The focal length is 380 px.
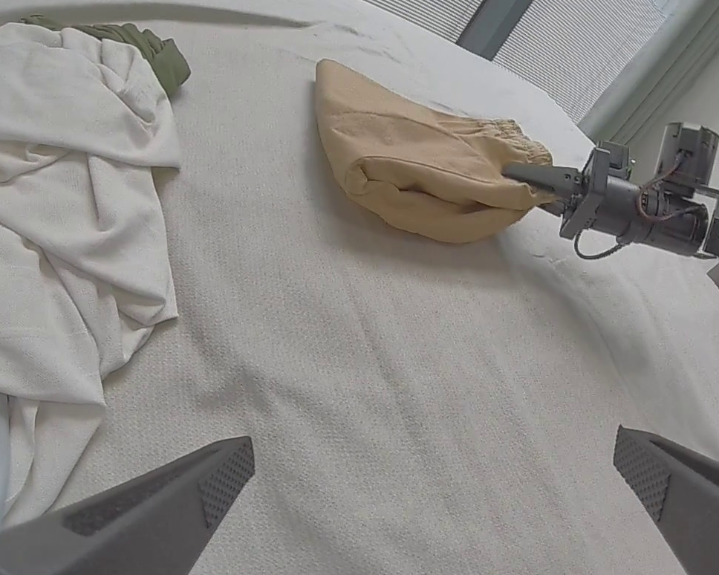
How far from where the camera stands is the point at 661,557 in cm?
20.1

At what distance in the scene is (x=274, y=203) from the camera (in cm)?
27.2

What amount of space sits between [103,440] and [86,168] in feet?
0.425

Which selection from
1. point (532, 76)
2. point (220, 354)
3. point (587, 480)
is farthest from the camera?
point (532, 76)

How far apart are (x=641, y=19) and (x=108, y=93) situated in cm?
196.8

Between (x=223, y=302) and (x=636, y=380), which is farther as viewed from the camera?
(x=636, y=380)

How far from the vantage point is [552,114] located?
106.4 centimetres

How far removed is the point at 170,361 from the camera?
181 millimetres

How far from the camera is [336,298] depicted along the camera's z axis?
0.808 ft

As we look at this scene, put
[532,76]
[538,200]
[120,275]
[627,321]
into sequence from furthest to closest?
1. [532,76]
2. [627,321]
3. [538,200]
4. [120,275]

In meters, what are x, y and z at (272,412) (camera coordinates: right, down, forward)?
(-0.043, 0.061, 0.187)

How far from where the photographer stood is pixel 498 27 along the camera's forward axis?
1111 mm

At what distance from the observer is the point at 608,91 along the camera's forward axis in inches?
54.25

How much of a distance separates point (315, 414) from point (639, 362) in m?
0.358

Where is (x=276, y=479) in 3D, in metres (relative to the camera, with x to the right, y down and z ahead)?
(-0.039, 0.087, 0.168)

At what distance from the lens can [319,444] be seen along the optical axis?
0.186 m

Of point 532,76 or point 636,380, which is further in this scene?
point 532,76

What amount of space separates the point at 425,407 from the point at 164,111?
10.61 inches

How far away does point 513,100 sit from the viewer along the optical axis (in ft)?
2.872

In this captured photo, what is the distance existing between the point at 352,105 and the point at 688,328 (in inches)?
22.83

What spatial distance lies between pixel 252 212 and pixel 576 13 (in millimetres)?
1604

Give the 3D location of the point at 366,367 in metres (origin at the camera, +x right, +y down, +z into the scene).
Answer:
(0.004, 0.047, 0.224)
